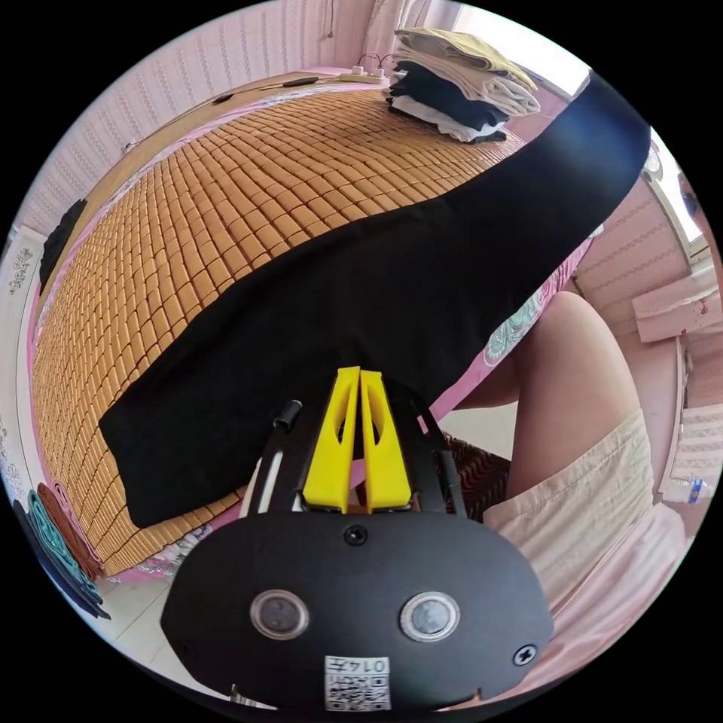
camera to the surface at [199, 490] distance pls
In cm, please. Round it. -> 18 cm
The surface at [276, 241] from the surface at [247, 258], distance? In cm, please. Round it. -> 5 cm
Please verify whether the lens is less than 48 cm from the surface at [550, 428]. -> yes
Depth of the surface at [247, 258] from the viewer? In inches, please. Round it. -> 9 in
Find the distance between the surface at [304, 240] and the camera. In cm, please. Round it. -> 24 cm
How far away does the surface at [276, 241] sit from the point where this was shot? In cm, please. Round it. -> 24 cm
